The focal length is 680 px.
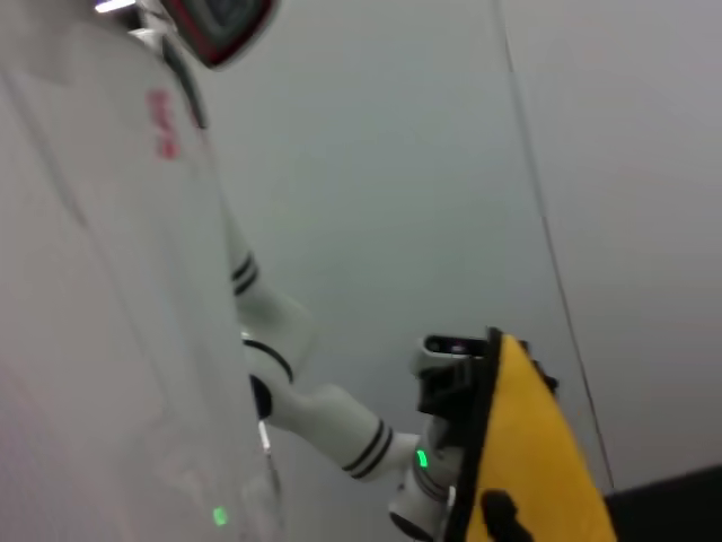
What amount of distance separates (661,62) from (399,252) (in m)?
0.379

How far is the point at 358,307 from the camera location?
2.755ft

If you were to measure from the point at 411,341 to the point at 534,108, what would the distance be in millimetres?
316

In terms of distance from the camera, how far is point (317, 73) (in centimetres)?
80.0

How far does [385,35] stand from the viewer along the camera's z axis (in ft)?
2.616

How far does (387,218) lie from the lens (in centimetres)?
82.4

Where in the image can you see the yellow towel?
(530, 452)

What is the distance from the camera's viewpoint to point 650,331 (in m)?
0.847

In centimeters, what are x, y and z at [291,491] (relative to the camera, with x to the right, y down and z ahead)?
(-9.8, 27.7, 86.9)

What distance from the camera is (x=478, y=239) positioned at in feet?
2.721

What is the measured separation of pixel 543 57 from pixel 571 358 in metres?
0.365

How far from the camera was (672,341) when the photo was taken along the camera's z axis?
0.849 meters

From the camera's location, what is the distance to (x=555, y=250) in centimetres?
83.4

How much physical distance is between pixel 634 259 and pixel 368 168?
0.342 metres

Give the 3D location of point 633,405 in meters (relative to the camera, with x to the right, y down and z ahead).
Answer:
(0.329, 0.166, 0.858)
